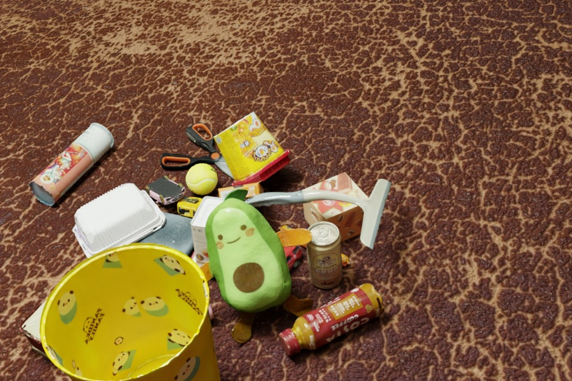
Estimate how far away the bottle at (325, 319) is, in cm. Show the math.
Edges: (283, 347), (382, 296)
Physical size parallel to the image plane ≈ 18.1 cm
Size in the image = √((382 - 283)² + (347 - 296)²) = 111 px
Focal length ≈ 660 px
Depth = focal length × physical size / size in the image = 660 × 18.1 / 111 = 107.6 cm
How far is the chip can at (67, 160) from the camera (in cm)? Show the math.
Edges: (36, 198), (107, 128)
Physical size parallel to the image plane ≈ 22.2 cm
Size in the image = √((107 - 36)² + (198 - 128)²) = 100 px
Depth = focal length × physical size / size in the image = 660 × 22.2 / 100 = 146.5 cm
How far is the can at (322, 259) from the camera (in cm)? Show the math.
Edges: (322, 221), (327, 289)
Physical size parallel to the image plane ≈ 11.7 cm
Size in the image = √((327 - 322)² + (289 - 221)²) = 68 px
Depth = focal length × physical size / size in the image = 660 × 11.7 / 68 = 113.6 cm
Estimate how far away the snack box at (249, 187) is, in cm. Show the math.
Edges: (218, 195), (262, 189)
Physical size parallel to the image plane ≈ 8.6 cm
Size in the image = √((262 - 218)² + (195 - 189)²) = 44 px
Depth = focal length × physical size / size in the image = 660 × 8.6 / 44 = 129.0 cm
